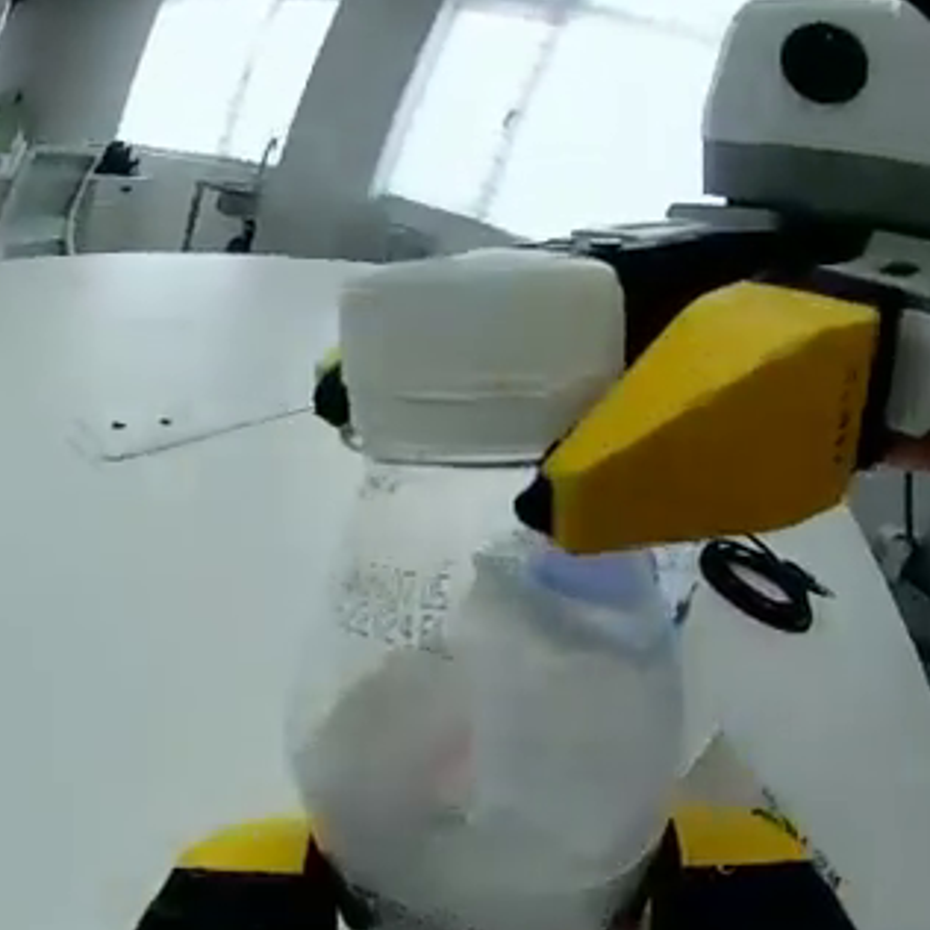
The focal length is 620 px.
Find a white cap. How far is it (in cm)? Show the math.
Location: (478, 354)
Opposite edges: (342, 357), (625, 357)
Size in pixels = 625 − 342 = 283 px
True size ≈ 3.1 cm
Depth = focal length × true size / size in pixels = 620 × 3.1 / 283 = 6.8 cm
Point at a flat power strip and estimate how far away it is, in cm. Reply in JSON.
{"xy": [189, 422], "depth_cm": 37.8}
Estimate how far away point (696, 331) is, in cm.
6.5
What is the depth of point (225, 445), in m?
0.37
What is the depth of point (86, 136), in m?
3.09
